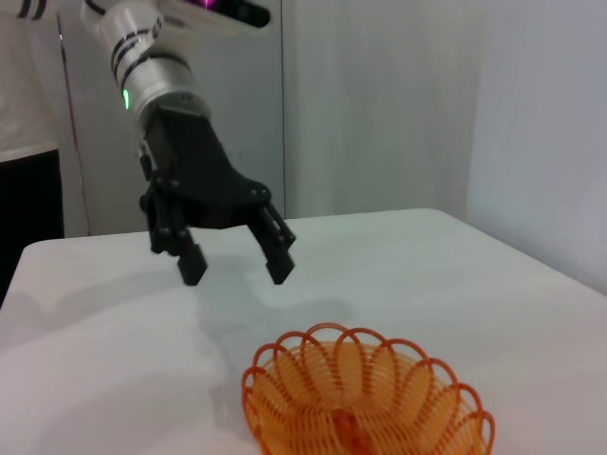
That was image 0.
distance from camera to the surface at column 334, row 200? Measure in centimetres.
141cm

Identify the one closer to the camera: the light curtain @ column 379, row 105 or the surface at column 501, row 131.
the surface at column 501, row 131

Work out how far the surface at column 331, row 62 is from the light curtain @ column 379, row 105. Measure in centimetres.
26cm

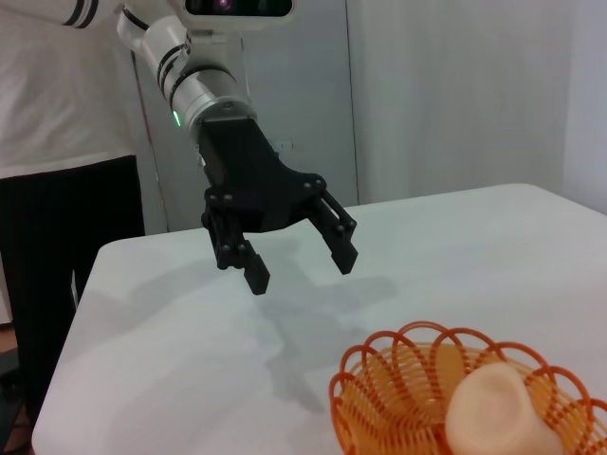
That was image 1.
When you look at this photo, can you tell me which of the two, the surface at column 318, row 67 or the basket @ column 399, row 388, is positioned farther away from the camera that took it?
the surface at column 318, row 67

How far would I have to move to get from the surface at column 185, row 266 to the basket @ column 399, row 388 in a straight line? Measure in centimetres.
33cm

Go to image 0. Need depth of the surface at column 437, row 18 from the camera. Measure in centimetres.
94cm

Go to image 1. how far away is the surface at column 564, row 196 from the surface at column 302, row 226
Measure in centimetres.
39cm

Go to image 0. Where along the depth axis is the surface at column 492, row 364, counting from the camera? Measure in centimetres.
49cm

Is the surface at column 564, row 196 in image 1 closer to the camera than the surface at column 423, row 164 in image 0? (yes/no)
yes

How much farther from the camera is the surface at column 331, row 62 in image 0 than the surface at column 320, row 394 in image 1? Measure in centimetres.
94cm

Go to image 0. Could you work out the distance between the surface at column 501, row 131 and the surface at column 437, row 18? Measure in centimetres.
25cm

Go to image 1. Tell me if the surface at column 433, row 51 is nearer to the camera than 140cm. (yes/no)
yes

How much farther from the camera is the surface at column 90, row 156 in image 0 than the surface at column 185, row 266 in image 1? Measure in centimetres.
82cm

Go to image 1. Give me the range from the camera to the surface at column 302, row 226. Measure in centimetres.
72cm

